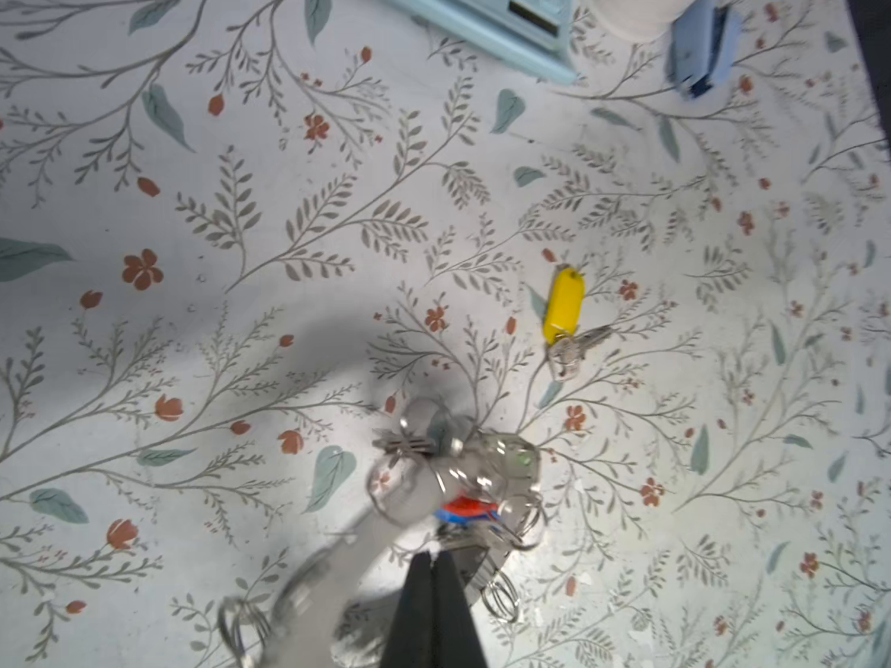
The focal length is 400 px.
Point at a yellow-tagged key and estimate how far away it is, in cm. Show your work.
Location: (561, 319)
Endpoints: (557, 338), (573, 269)
Span in the image = sqrt((573 - 557)^2 + (338 - 269)^2) = 71 px
Physical span: about 4.3 cm
Depth = focal length * physical span / span in the image = 400 * 4.3 / 71 = 24.2 cm
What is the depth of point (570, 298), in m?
0.250
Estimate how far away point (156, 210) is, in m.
0.186
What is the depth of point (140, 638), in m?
0.175
